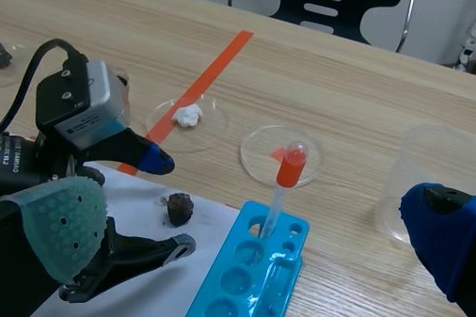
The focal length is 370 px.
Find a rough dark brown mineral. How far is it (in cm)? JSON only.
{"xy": [180, 204], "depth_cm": 32.4}
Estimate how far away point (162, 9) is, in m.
0.578
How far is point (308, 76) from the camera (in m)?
0.511
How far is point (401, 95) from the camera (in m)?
0.511
